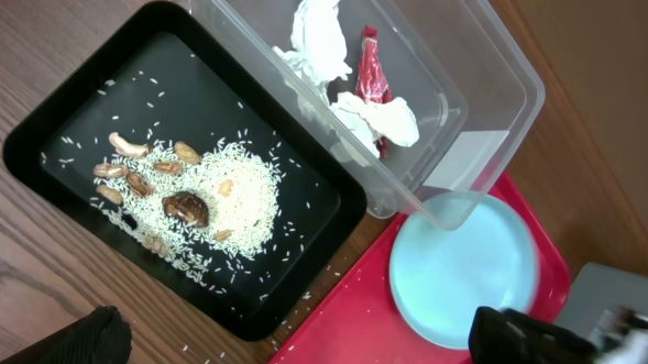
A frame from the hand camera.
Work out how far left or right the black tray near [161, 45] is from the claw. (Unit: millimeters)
Looks like 125 millimeters to the left.
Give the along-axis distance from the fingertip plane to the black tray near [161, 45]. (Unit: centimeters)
27.8 centimeters more.
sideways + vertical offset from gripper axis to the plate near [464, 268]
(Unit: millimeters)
Shift 212 millimeters to the right and 209 millimeters down.
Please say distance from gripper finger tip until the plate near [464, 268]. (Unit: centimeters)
Around 42.3 centimeters to the plate near [464, 268].
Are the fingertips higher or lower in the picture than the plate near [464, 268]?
In the picture, the fingertips appear lower than the plate near [464, 268].
